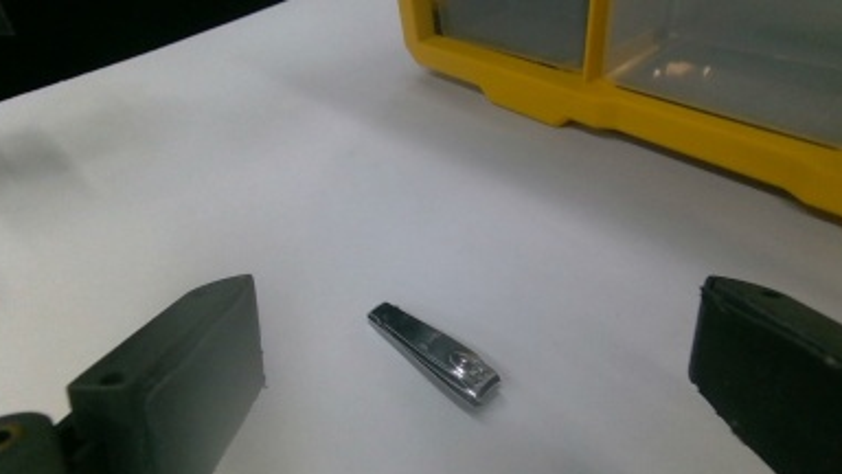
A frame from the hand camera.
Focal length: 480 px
Input: Quick check: width of the clipper near (433, 354)? Give it in cm.
Output: 1.2 centimeters.
Input: In this picture, how far from the camera is the clipper near (433, 354)? Give it in cm.
Output: 15.8 centimeters.
